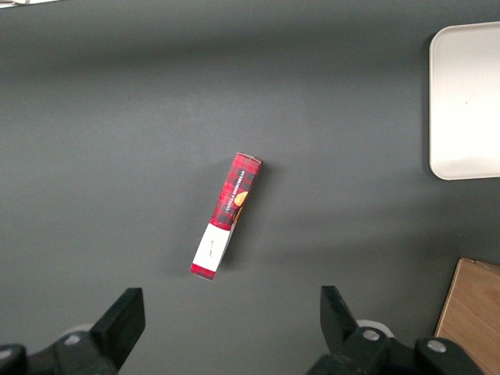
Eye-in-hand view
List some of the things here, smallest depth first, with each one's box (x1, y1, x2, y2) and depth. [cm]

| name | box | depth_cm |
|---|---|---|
| red plaid box | [191, 153, 262, 280] | 47.7 |
| brown wooden box | [435, 259, 500, 375] | 50.9 |
| white plastic tray | [430, 22, 500, 180] | 52.3 |

